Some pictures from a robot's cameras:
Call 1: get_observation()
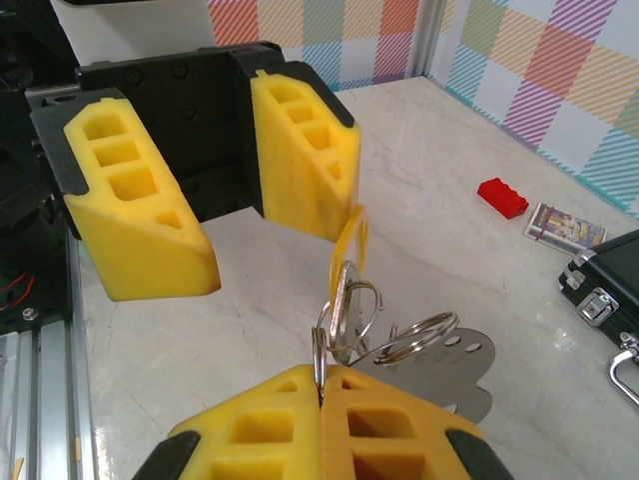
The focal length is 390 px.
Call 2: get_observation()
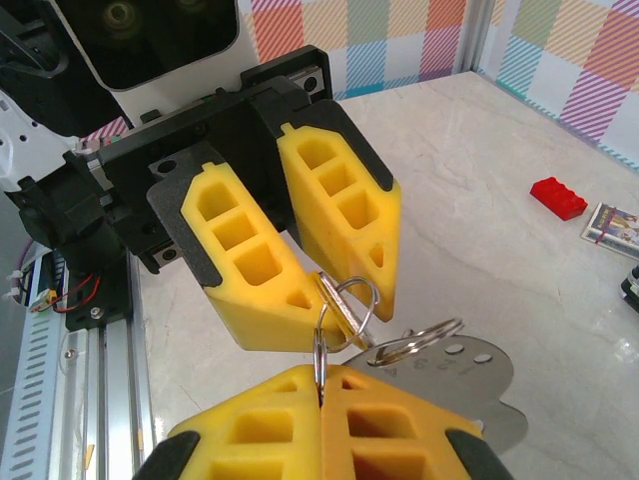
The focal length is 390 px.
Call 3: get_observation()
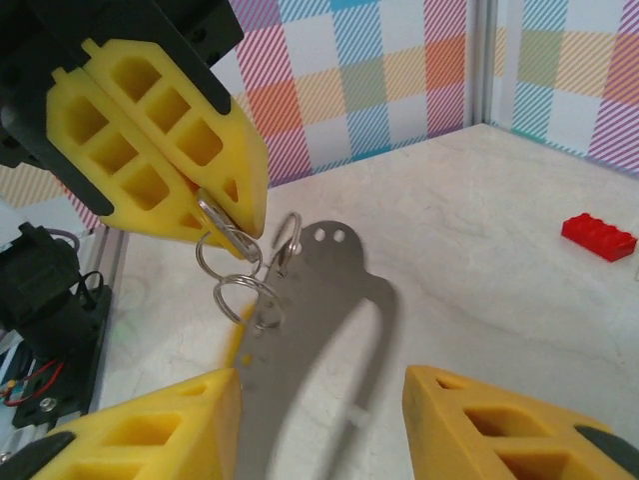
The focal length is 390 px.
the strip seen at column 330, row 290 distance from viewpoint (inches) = 18.1
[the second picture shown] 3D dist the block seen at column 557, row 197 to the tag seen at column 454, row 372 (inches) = 20.4
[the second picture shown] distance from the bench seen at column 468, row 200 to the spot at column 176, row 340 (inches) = 16.6
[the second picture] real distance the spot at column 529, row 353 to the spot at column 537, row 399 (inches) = 1.8
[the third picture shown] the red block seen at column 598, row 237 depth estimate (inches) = 16.5
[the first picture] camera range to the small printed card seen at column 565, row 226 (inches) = 20.0
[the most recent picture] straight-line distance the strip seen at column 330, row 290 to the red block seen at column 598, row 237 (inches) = 11.7
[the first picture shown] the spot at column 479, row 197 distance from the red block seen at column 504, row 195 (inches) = 1.3
